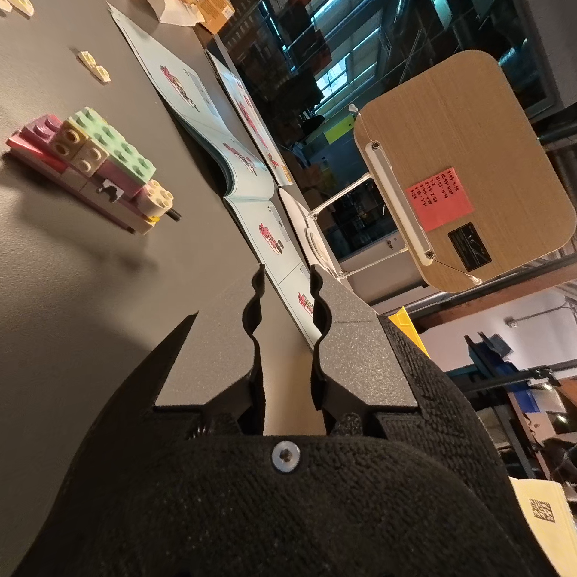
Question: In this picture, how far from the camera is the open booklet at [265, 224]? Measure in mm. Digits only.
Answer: 297

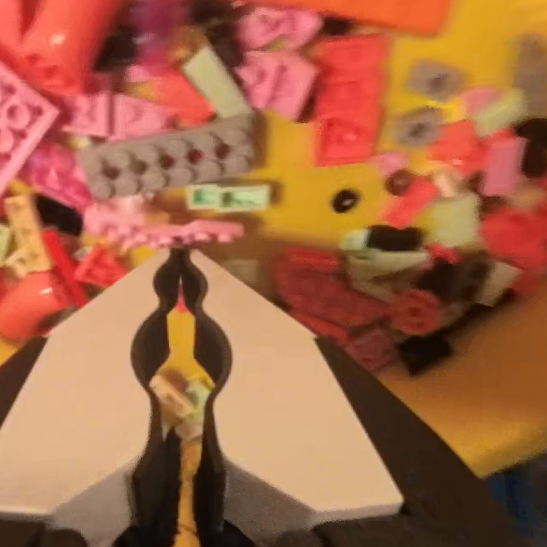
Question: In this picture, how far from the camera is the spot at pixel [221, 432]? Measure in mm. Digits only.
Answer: 73

